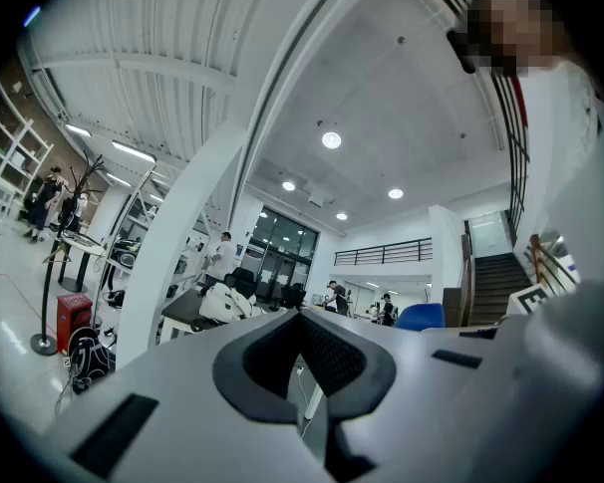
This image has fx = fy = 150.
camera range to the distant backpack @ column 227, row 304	82 cm
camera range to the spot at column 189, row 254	262 cm
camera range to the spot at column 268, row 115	131 cm
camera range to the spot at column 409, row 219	548 cm
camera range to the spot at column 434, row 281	103 cm
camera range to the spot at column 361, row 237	739 cm
